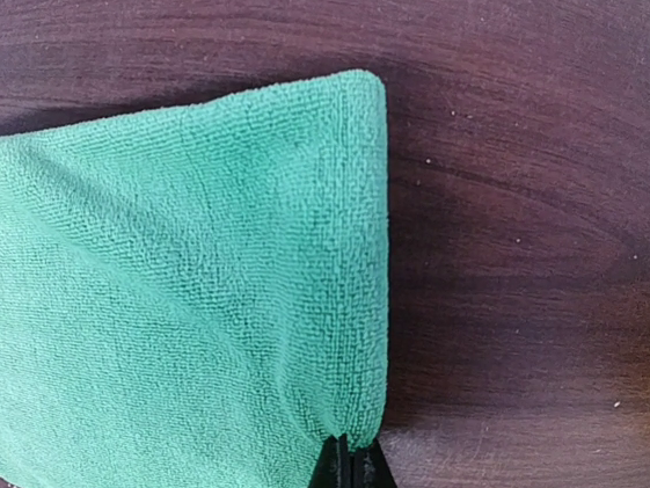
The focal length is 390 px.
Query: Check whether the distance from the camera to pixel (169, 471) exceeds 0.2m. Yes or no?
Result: no
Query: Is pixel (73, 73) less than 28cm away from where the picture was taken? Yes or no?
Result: yes
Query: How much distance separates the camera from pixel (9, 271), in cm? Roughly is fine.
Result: Around 12cm.
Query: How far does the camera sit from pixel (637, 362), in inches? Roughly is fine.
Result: I'd estimate 4in.
